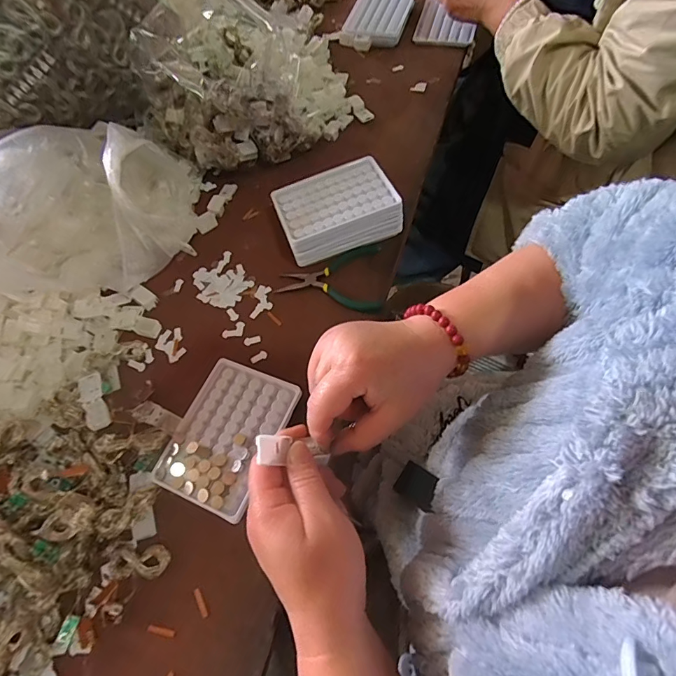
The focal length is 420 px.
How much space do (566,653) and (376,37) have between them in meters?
0.818

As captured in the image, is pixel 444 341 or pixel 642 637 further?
pixel 444 341

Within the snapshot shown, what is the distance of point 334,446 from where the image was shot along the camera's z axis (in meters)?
0.299

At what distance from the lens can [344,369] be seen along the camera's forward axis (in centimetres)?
26.7

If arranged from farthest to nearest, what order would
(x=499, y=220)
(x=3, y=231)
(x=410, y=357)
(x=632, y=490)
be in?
(x=499, y=220), (x=3, y=231), (x=410, y=357), (x=632, y=490)

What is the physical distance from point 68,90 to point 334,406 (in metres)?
0.512

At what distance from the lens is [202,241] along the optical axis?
0.534m

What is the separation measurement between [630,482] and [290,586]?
0.586 feet

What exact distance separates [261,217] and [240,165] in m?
0.092

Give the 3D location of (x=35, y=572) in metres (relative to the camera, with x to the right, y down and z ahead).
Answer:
(-0.238, 0.184, 0.331)

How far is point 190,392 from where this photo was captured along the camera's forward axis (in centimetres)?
43.5

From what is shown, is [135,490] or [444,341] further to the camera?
[135,490]

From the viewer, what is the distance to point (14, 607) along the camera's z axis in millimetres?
333

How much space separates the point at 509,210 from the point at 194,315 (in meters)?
0.571

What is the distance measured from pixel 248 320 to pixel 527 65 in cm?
48.9

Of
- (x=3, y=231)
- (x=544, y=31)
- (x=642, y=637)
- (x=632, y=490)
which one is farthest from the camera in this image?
(x=544, y=31)

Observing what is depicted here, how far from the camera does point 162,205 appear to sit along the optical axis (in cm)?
54.2

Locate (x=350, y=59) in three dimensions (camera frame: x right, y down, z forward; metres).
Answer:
(0.021, -0.457, 0.694)

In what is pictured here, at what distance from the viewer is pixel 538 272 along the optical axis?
1.131 feet

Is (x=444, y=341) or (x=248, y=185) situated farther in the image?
(x=248, y=185)

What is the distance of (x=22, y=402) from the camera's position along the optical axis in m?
0.414

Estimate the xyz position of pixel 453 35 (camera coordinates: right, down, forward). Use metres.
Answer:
(0.188, -0.495, 0.690)

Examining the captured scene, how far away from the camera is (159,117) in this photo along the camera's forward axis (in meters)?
0.553
